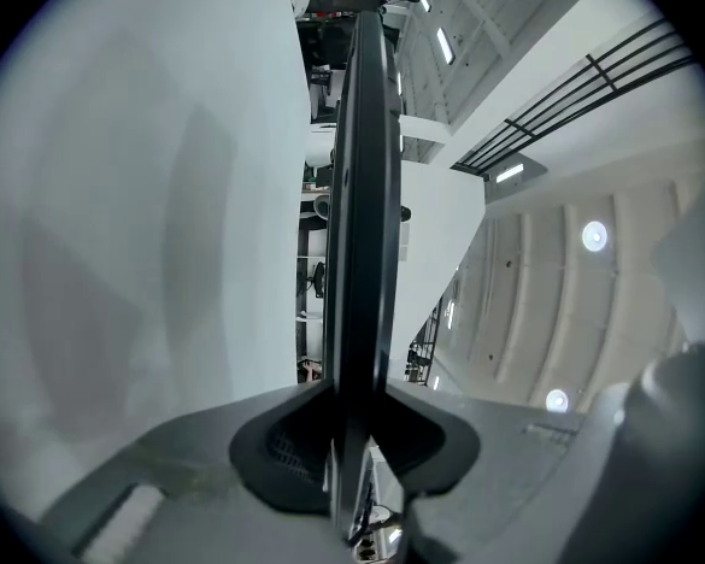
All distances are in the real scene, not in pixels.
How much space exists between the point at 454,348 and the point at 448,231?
5554mm

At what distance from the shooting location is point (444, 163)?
284.4cm

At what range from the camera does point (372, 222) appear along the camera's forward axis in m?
0.075

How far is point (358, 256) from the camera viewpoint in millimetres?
76

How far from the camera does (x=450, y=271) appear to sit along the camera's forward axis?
3.272 metres

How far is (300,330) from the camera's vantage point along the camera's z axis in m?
3.139

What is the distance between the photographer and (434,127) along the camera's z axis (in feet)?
6.884

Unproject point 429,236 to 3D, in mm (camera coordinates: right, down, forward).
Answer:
(1402, -825, 3138)

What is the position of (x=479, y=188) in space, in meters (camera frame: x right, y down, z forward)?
(2.543, -1.882, 3.032)

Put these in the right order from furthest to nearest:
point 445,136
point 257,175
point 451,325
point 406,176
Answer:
point 451,325, point 406,176, point 445,136, point 257,175

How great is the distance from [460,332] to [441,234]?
5.108 meters

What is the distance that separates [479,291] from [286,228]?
7.232m

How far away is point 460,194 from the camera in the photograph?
9.969 ft

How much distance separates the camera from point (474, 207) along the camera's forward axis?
3089mm

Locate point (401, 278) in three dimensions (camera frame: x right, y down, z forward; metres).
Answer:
(0.895, -0.056, 3.238)

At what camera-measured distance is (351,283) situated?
0.252 feet

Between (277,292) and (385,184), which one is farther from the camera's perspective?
(277,292)

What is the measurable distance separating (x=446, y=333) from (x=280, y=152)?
8524mm

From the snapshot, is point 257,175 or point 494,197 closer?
point 257,175

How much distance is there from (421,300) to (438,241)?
3.759 ft

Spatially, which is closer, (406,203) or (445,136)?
(445,136)

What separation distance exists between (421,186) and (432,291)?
6.391 feet

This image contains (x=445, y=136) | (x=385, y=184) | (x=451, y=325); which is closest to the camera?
(x=385, y=184)
